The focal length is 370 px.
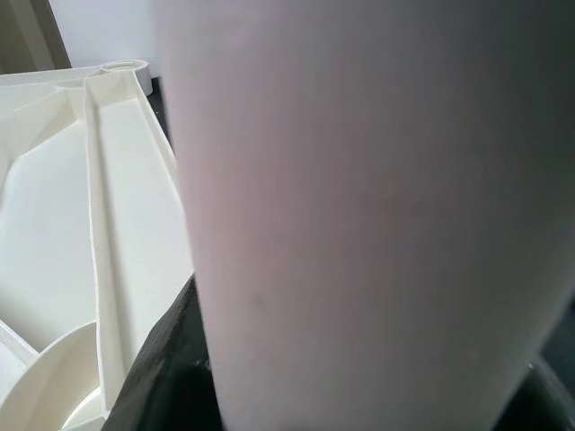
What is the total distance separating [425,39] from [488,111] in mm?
12

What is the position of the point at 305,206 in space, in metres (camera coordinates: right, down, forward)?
(0.003, -0.001, 0.052)

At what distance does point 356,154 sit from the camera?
0.049m

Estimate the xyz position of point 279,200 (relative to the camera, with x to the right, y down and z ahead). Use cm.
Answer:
(-0.1, -0.1, 5.2)

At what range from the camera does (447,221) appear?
0.050 m

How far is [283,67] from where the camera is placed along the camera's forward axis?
0.149 ft

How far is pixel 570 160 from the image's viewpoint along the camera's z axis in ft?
0.150

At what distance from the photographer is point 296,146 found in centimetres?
4.9

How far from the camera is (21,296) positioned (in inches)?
6.45

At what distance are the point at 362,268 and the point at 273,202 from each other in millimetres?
16

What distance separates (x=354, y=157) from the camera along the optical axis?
4.9 centimetres

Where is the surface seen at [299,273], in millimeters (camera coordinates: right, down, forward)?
(2, 10, 56)

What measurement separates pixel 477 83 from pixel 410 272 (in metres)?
0.027

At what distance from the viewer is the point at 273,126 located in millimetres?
49

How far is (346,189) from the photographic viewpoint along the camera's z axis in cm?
5.0
